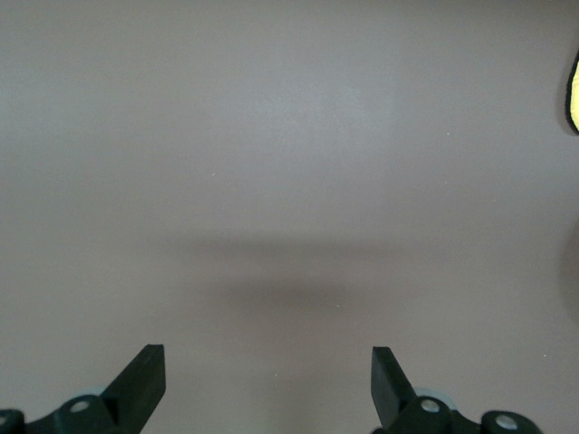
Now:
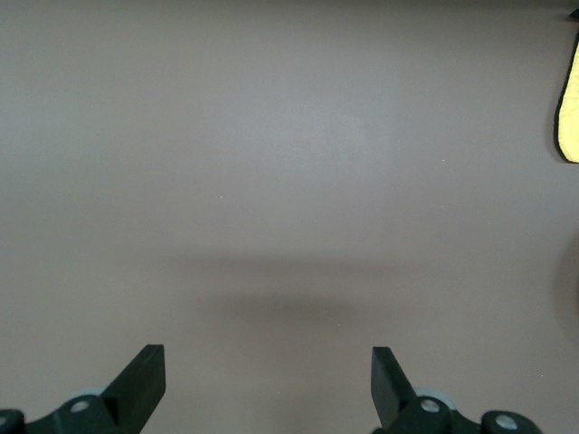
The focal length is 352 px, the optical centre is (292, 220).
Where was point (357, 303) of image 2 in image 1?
[357, 284]
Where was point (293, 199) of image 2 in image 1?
[289, 176]
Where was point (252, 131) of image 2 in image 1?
[245, 104]
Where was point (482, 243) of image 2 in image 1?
[487, 221]
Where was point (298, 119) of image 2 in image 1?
[294, 91]
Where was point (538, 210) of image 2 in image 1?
[547, 185]
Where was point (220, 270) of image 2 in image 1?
[214, 252]
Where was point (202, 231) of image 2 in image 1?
[194, 211]
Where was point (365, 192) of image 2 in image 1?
[364, 168]
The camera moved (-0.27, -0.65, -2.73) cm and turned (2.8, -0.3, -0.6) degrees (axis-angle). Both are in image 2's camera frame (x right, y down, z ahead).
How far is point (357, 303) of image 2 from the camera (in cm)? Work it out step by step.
Match in image 1: (357, 284)
Lens distortion: small
With the camera's turn undone = (357, 284) rotated by (-2.8, 0.3, 0.6) degrees = (359, 303)
Shift in x = 359 - 357 = 2 px, too small to triangulate
Depth by eye ~ 60.0 cm
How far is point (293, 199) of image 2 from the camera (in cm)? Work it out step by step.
Match in image 1: (289, 176)
Lens distortion: small
With the camera's turn undone = (289, 176) rotated by (-2.8, 0.3, 0.6) degrees = (291, 193)
Shift in y = 193 - 199 = -6 px, too small to triangulate
Depth by eye ~ 58.5 cm
